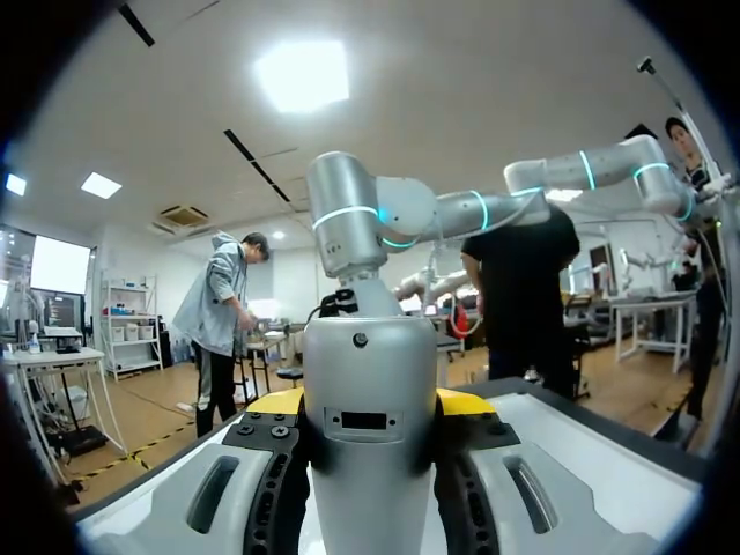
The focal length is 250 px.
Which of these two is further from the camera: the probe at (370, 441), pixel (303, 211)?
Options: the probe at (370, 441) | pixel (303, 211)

pixel (303, 211)

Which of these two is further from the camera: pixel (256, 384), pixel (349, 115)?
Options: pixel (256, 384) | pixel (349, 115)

pixel (256, 384)

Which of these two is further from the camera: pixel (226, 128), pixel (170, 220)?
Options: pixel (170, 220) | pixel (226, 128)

pixel (170, 220)

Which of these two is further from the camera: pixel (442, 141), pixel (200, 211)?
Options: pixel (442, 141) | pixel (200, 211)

pixel (200, 211)

